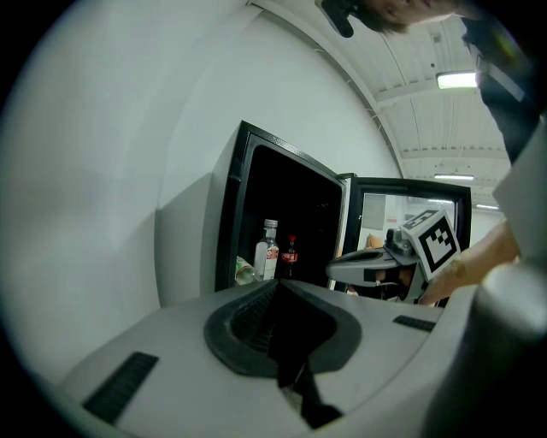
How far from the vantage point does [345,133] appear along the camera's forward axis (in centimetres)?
104.3

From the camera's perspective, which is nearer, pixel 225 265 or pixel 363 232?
pixel 225 265

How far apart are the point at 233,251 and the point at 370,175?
1.891m

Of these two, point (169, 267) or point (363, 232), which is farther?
point (169, 267)

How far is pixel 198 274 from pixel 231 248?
17.04 inches

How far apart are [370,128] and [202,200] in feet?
7.683

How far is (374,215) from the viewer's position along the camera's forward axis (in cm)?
34.5

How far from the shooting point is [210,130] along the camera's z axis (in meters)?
0.457

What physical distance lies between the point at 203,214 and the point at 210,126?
1.252 feet

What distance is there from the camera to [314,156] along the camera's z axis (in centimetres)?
81.4

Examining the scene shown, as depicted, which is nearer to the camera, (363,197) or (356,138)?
(363,197)

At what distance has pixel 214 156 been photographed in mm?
485

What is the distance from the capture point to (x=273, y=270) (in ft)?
1.243

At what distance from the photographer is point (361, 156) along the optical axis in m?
1.260

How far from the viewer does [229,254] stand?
0.667ft

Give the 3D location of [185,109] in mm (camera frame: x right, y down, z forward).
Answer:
(-369, -442, 371)

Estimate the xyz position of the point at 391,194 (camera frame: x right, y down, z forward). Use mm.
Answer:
(344, -66, 308)

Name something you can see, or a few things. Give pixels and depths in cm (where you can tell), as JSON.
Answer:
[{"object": "clear bottle", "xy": [267, 252]}, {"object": "cola bottle", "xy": [290, 257], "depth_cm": 43.4}]
